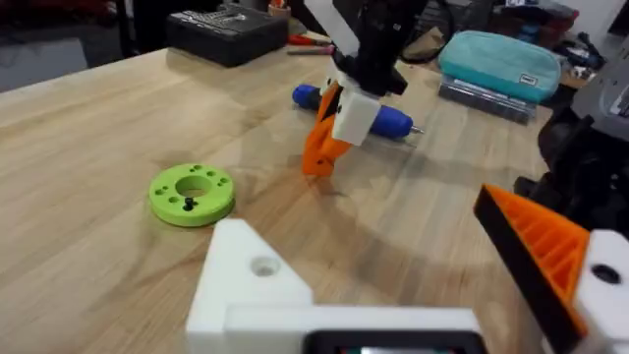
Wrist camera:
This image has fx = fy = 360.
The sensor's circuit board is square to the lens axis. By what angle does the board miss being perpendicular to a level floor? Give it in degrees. About 36 deg
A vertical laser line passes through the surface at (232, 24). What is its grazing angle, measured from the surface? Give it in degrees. About 89 deg
